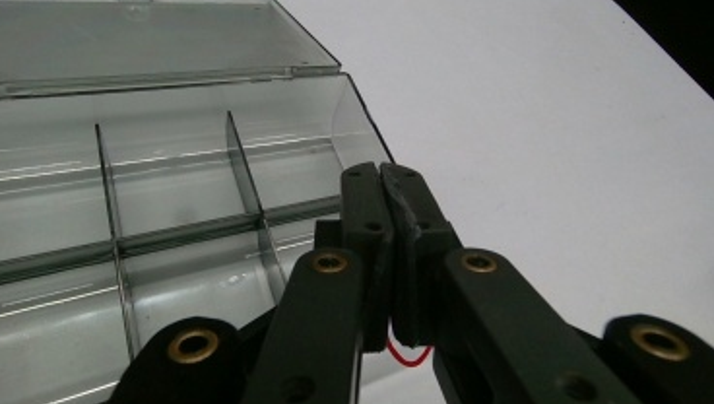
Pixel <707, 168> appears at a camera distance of 14 inches.
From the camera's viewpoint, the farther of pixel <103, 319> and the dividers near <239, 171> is the dividers near <239, 171>.
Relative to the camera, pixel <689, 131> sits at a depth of 15 inches.
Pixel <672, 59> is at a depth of 18 inches.
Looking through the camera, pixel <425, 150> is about 10 inches away.
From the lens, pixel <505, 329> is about 2 inches away.
